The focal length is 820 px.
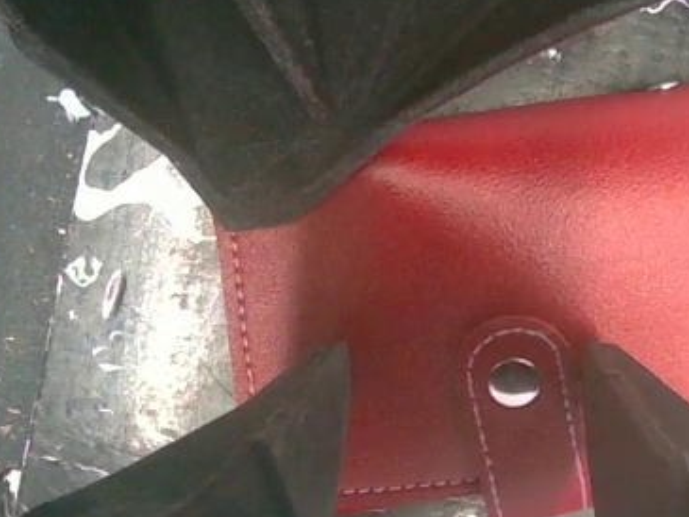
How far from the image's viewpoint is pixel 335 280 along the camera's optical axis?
15.1cm

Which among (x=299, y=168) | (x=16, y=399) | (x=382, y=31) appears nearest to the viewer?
(x=382, y=31)

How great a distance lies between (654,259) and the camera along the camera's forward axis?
0.143 meters

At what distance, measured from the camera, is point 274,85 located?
0.111m

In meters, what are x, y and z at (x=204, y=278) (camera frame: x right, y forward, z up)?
(-0.027, 0.171, -0.004)

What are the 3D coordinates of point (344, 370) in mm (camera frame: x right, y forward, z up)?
(0, 141, -19)

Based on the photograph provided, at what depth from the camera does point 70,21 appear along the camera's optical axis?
0.089 meters

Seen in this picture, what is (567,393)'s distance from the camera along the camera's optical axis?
0.479 feet

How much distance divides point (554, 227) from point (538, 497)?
5.1 centimetres

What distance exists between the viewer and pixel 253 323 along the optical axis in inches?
6.10

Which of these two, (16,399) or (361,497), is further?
(16,399)

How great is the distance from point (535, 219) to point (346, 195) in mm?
34

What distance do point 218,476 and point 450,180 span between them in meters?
0.074

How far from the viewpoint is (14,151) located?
0.571 ft

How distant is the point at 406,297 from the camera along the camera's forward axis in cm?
14.9

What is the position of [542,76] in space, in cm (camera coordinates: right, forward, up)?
(4.1, 16.3, 3.7)

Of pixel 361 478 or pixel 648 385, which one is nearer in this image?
pixel 648 385

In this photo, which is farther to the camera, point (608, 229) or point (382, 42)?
point (608, 229)

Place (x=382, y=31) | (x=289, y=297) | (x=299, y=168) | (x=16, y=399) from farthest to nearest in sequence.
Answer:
(x=16, y=399) > (x=289, y=297) > (x=299, y=168) > (x=382, y=31)

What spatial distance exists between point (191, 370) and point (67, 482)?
1.33 inches

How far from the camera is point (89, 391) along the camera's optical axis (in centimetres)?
17.4

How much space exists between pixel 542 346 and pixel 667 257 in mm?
28

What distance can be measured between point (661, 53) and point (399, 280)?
0.073 metres
